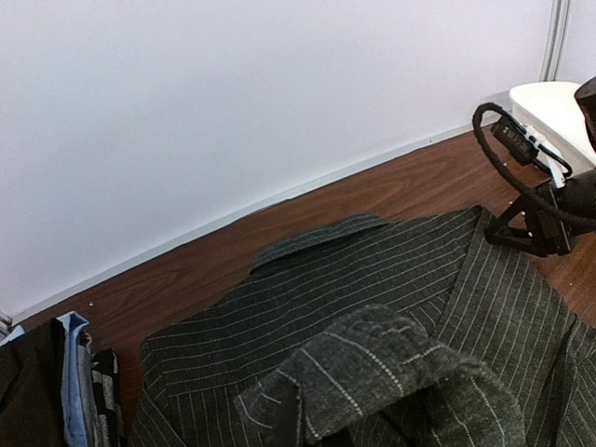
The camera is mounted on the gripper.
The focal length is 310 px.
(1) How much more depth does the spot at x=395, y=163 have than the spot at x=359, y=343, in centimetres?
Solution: 34.4 centimeters
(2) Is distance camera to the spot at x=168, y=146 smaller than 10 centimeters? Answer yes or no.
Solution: no
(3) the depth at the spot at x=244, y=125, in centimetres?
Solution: 36.3 centimeters
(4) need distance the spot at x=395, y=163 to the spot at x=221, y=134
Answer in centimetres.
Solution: 24.8 centimeters
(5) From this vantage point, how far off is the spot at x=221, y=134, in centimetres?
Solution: 35.8 centimeters
